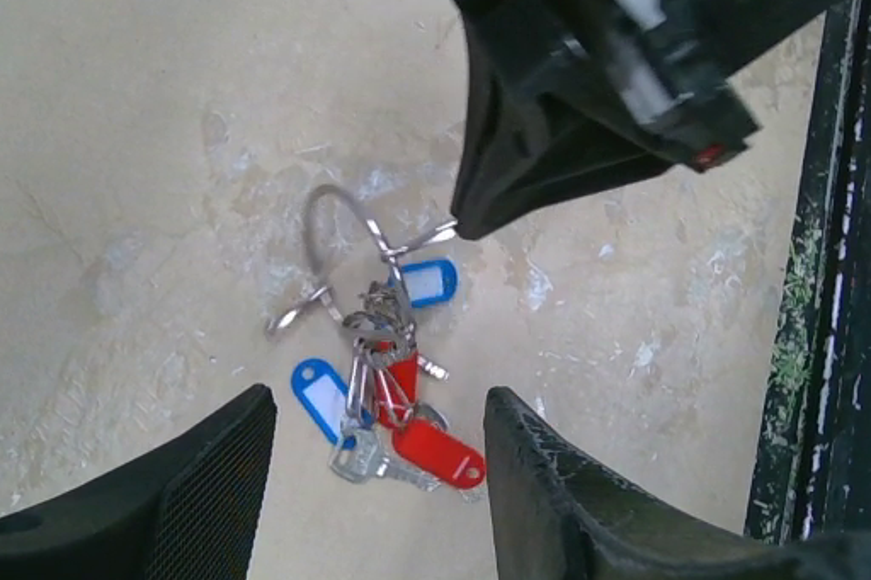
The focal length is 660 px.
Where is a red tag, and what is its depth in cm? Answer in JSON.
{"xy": [421, 441], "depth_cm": 31.8}
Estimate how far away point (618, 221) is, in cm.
37.4
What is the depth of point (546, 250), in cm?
36.2
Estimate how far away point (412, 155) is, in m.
0.364
